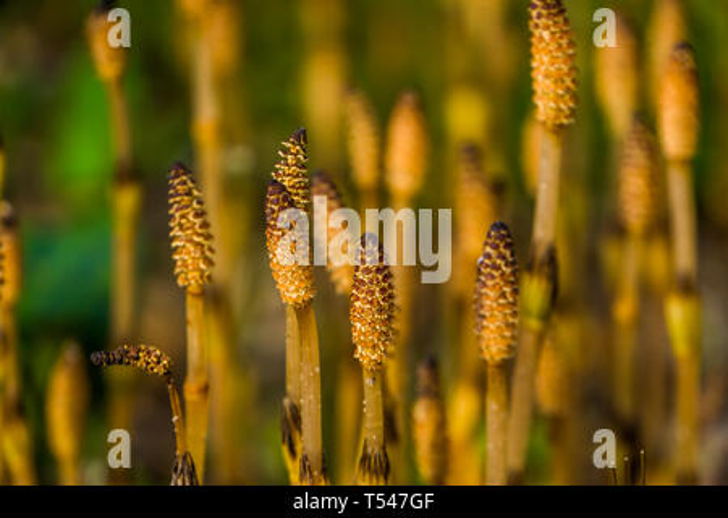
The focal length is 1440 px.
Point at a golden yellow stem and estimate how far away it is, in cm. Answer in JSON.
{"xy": [536, 327], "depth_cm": 28.8}
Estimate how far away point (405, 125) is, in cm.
31.8
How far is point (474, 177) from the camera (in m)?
0.31
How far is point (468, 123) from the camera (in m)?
0.41
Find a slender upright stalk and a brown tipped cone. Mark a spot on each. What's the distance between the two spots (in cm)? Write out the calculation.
Slender upright stalk: pixel (118, 212), depth: about 32.8 cm
Brown tipped cone: pixel (471, 214), depth: about 31.5 cm
Difference in the image plane: about 8.0 cm
Depth difference = 32.8 - 31.5 = 1.3 cm
Distance = sqrt(difference in the image plane^2 + depth difference^2) = sqrt(8.0^2 + 1.3^2) = 8.1 cm
